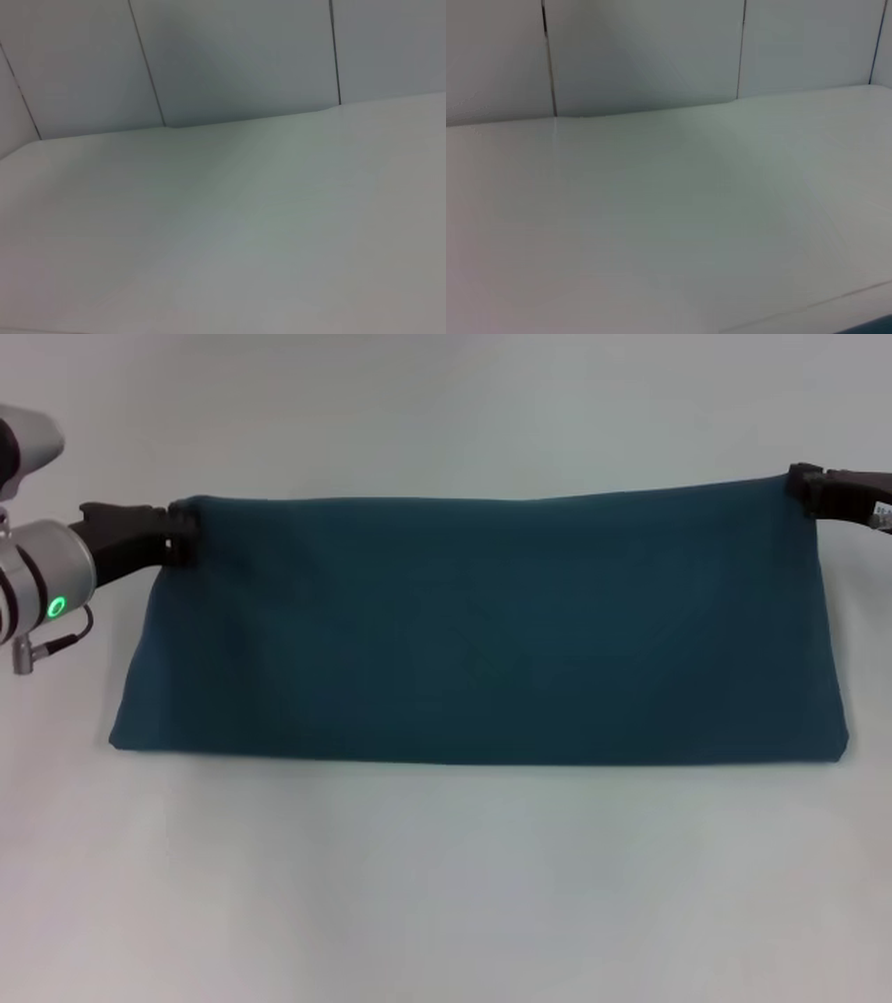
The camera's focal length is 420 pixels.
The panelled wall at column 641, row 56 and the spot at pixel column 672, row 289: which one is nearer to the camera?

spot at pixel column 672, row 289

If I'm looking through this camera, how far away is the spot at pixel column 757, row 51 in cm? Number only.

92

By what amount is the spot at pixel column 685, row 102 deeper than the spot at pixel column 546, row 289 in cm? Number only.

52

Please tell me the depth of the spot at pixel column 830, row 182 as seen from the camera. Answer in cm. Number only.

59

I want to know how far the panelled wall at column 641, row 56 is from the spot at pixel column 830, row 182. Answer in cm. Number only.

44

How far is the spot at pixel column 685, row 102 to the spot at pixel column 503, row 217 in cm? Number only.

51

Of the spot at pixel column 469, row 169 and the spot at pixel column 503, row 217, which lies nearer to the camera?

spot at pixel column 503, row 217

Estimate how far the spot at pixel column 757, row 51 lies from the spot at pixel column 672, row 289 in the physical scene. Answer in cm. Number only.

68

